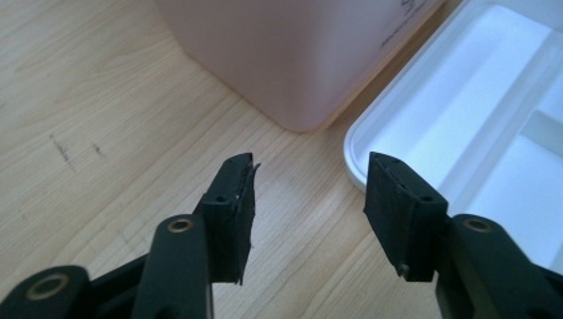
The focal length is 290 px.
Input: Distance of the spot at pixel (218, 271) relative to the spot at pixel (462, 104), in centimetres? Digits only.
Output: 21.2
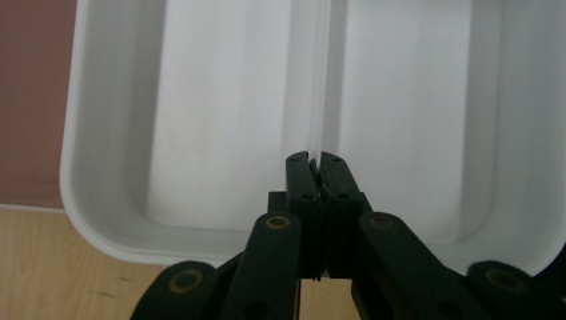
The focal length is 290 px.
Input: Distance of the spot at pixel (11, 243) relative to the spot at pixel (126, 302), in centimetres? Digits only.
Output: 14.7
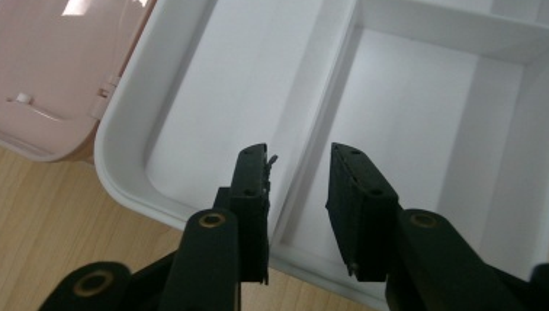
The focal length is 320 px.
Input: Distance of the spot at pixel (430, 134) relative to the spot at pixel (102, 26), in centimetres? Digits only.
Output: 18.6
